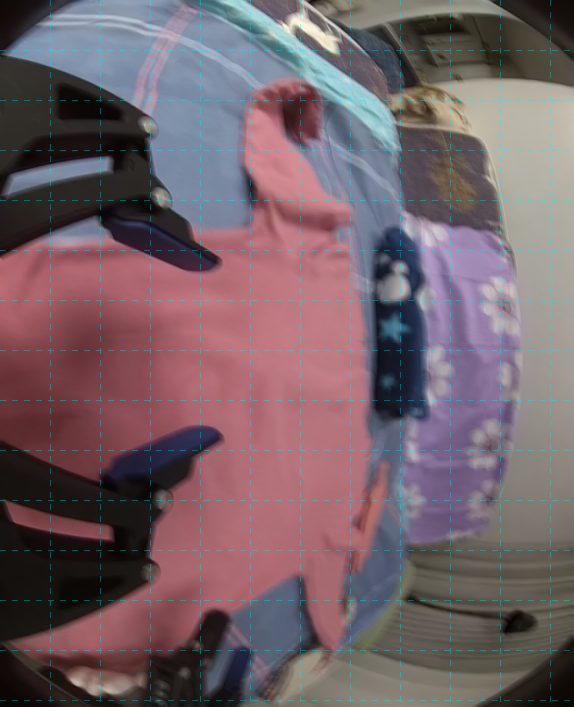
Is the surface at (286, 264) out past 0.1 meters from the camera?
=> Yes.
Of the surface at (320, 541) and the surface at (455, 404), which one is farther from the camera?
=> The surface at (455, 404).
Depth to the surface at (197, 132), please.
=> Approximately 0.174 meters.
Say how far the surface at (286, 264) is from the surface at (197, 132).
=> Approximately 0.159 meters.
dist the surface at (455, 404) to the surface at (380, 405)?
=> Approximately 0.718 meters.
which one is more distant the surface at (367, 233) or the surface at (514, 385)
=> The surface at (514, 385).
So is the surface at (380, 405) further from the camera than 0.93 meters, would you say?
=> No.
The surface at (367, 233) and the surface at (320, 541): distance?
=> Approximately 0.528 meters.
